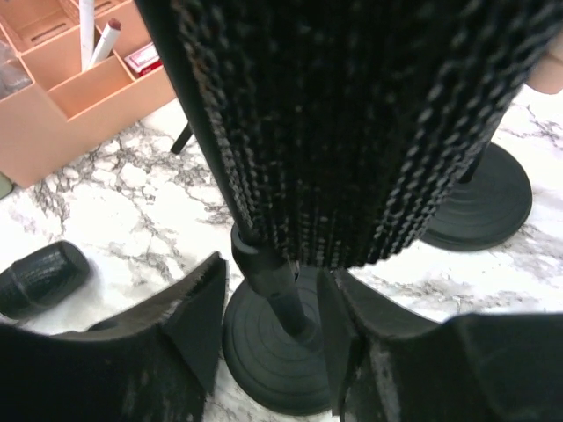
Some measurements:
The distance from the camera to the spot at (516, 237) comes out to 10.4 inches.
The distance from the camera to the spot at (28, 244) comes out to 12.9 inches.
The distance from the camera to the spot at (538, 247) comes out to 10.2 inches.
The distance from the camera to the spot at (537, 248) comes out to 10.2 inches.
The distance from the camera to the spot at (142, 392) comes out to 2.4 inches.
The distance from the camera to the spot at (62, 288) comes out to 10.7 inches.
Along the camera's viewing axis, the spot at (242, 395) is 9.2 inches out.
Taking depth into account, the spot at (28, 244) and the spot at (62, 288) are 3.7 inches apart.
